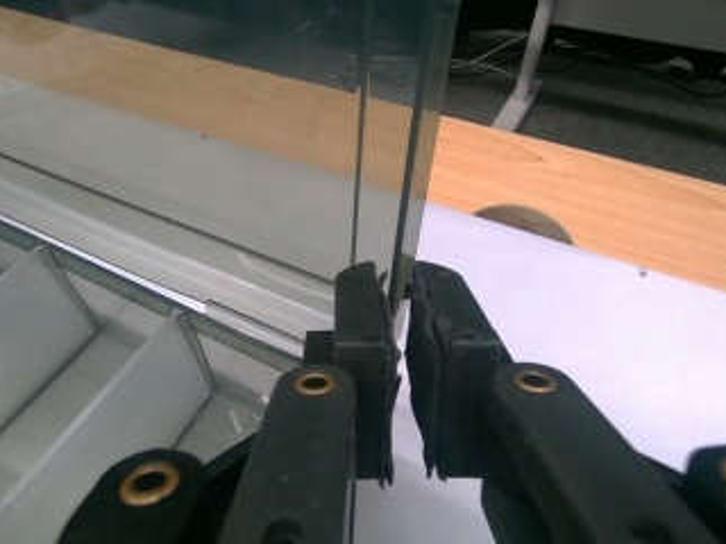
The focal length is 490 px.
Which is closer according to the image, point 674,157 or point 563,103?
point 674,157

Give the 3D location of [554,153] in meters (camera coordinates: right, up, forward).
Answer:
(0.103, 0.064, 0.267)

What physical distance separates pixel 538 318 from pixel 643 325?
35mm

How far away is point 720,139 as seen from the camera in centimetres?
139.1

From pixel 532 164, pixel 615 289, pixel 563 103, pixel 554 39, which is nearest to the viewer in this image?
pixel 615 289

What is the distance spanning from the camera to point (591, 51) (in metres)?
1.675

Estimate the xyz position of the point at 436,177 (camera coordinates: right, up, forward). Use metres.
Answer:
(0.037, 0.048, 0.252)

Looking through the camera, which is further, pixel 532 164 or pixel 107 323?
pixel 532 164

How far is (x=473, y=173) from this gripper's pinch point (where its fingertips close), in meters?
0.162

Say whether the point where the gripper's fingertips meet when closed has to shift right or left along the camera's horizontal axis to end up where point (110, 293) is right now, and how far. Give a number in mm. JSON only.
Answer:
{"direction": "left", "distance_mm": 81}

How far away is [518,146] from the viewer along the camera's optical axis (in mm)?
271

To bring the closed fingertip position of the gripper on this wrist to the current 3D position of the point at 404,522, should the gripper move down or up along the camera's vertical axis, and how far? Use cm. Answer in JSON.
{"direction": "down", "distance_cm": 5.9}

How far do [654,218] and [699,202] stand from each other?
0.094 ft

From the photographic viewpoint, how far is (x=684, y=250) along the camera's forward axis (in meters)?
0.221

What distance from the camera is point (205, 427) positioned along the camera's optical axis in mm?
136

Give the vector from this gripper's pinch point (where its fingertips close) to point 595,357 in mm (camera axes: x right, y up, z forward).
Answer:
(70, -21, 49)

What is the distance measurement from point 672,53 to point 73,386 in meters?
1.981

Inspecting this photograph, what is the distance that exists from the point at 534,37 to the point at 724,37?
1.437 ft

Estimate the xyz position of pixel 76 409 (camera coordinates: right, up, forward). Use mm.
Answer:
(-86, -41, 145)

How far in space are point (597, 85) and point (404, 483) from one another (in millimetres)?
1747

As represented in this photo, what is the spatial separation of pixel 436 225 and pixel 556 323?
6.0 centimetres

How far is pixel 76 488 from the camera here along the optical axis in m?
0.100

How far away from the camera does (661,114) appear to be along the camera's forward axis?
4.831 ft

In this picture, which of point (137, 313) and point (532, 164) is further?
point (532, 164)

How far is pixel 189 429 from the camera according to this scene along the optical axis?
13.5 cm

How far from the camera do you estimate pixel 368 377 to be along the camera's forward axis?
74 mm

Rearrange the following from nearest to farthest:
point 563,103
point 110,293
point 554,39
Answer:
point 110,293 → point 563,103 → point 554,39
